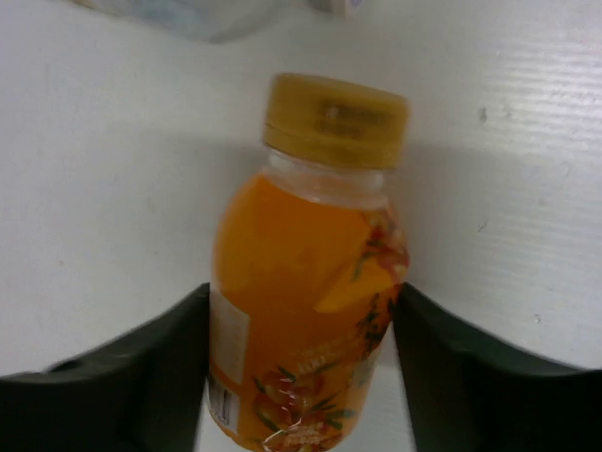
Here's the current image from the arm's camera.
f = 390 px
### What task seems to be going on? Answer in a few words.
Picking up a bottle

### When you look at this picture and think about how far things are from the camera, which would you say is nearer, the point at (538, 121) or the orange bottle at (304, 288)? Answer in JSON.
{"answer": "orange bottle at (304, 288)"}

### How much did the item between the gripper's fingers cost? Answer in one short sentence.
I can't tell its price from the photo.

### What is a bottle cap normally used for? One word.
Sealing

### I'm trying to figure out how much farther back the point at (166, 247) is than the point at (130, 337). Any idea? I need it in inches. Answer in JSON.
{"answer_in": 3.7}

### Where along the depth axis is the point at (580, 305), counting from the camera? I need it in inches. Answer in JSON.
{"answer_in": 5.4}

